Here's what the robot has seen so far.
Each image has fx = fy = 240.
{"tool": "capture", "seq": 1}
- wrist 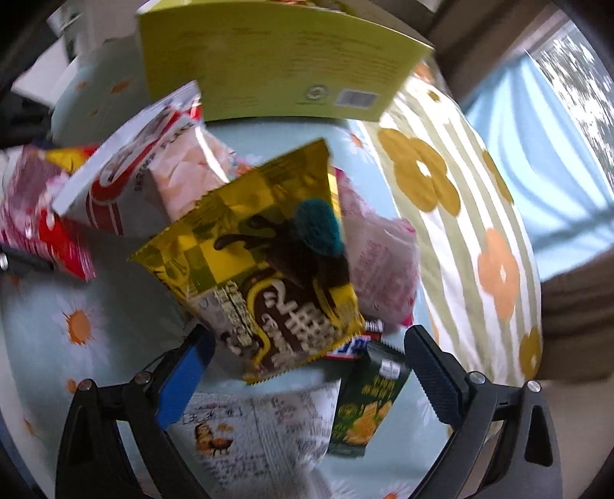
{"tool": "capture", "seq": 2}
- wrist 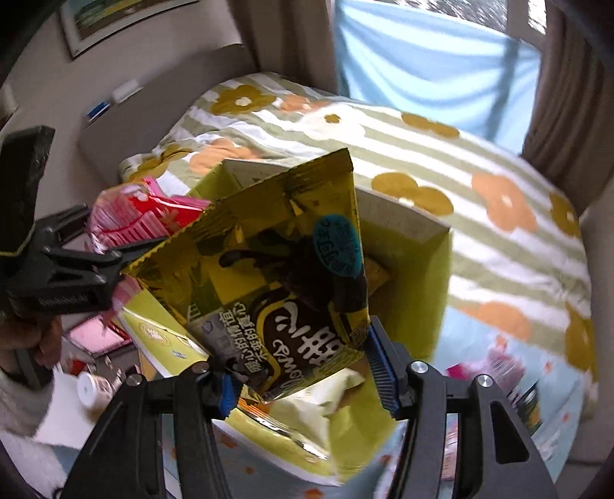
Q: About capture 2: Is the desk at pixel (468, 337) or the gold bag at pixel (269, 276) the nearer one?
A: The gold bag sits closer.
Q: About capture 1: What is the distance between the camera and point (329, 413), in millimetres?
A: That's 116 mm.
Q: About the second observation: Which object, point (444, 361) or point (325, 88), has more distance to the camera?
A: Point (325, 88) is deeper.
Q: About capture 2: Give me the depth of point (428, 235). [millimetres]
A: 220 mm from the camera.
